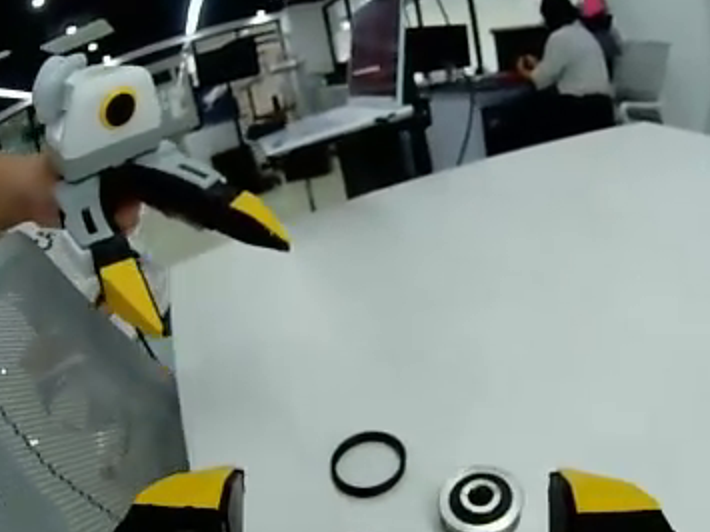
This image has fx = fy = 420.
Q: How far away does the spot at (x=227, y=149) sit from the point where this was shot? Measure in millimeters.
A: approx. 3367 millimeters
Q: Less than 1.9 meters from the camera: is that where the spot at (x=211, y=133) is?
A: no
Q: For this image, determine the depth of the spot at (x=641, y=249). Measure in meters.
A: approx. 0.372 meters
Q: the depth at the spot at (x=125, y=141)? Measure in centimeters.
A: approx. 24.0 centimeters
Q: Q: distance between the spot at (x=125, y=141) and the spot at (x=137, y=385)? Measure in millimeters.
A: approx. 195 millimeters
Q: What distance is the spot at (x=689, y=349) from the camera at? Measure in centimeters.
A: approx. 23.8 centimeters
